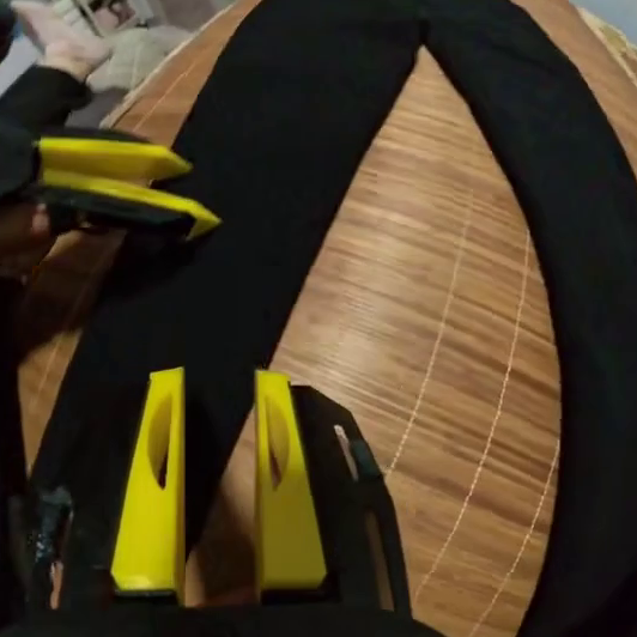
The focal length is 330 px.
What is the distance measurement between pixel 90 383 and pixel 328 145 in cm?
33.8

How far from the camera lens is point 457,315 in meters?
0.290

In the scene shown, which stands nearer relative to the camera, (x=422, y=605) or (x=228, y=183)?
(x=422, y=605)

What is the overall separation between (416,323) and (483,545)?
0.621 feet

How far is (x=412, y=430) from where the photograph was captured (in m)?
0.253

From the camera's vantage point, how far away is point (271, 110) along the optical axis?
362 millimetres

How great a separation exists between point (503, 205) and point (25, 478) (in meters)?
0.575

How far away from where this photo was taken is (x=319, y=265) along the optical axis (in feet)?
1.007

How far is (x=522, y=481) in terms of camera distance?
23.8 centimetres

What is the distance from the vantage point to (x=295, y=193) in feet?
1.059

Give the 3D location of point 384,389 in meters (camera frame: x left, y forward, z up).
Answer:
(-0.054, 0.265, -0.054)

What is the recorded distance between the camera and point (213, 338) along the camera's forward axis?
271 millimetres

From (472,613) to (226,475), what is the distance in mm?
240

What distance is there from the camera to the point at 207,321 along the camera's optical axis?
276 mm

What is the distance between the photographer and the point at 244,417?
25.0 cm

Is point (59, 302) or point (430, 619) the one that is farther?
point (59, 302)

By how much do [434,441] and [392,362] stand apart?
0.071 m

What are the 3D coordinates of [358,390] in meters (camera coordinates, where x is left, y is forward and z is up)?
(-0.033, 0.264, -0.056)

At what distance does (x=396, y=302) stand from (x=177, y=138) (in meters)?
0.315

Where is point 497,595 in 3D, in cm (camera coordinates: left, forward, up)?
(-16.8, 20.2, -21.0)
